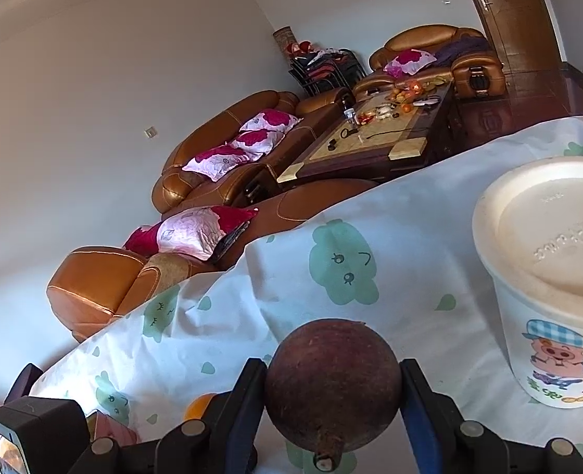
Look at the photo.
hey which is further back, pixel <545, 172> or pixel <535, 331>
Answer: pixel <545, 172>
Please tell me the depth of pixel <215, 235> as seen from the camera. Measure in m.
Answer: 1.37
How far does the camera sit from pixel <129, 462>, in m?
Answer: 0.06
what is distance of pixel <129, 109> to the camera
Measure in m.
Answer: 2.47
Compute the depth of pixel <412, 99> in camera coordinates. Measure in m.
Answer: 1.69
How far is pixel <215, 235> from pixel <545, 172>, in m?
Answer: 1.34
